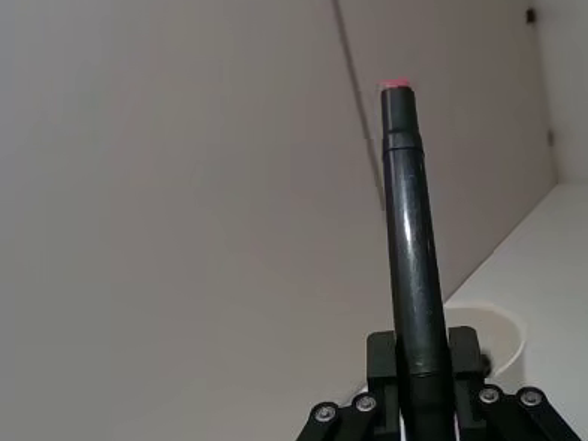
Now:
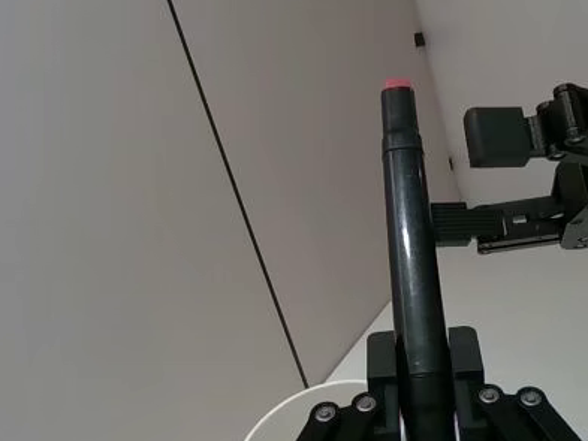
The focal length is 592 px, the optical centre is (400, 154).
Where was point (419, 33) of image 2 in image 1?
[531, 10]
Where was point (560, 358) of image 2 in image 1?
out of view
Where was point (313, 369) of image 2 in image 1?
hidden
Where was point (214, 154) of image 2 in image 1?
[352, 105]
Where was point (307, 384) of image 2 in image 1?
hidden
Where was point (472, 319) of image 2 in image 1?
[565, 279]
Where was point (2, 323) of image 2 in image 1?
[194, 224]
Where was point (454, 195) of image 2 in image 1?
[549, 168]
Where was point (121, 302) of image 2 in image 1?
[276, 222]
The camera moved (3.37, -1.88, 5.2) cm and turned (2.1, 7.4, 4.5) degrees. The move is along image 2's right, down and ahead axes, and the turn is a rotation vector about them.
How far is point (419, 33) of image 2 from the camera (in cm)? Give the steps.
In image 1: (531, 10)
Lens distortion: small
Corrected for the turn = (531, 10) rotated by (-2.1, -7.4, -4.5) degrees = (441, 29)
Shift in x = 441 - 419 = 22 px
Pixels from centre = 441 - 400 = 41 px
Depth = (focal length · move right - pixels from centre · move ahead) / shift = (592 · 3.37 - 41 · 5.2) / 22 = (1995.04 - 213.2) / 22 = 1781.84 / 22 = 81.0 cm
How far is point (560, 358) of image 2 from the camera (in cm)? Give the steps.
In image 1: out of view, so can't triangulate
Depth ≈ 50.1 cm
